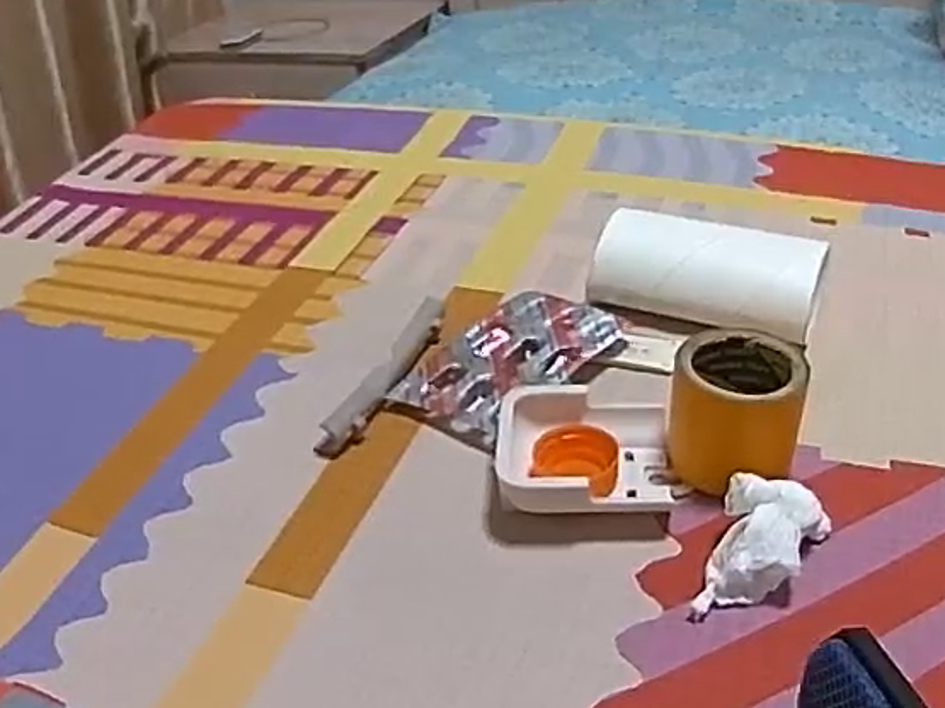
**Jaw opening for the tape roll at (736, 411) (mm)? No need to be exact.**
46 mm

**Estimate the true distance between the blister pack at (515, 348) and the paper roll at (707, 266). (in mm) No need to be exact.**
91 mm

**The orange cap at (574, 456) from the tape roll at (736, 411), distance (mm)? No need to be exact.**
63 mm

**How much is the distance from the crumpled white tissue at (761, 543) to the grey stick at (380, 393) (mm)? No need to be exact.**
170 mm

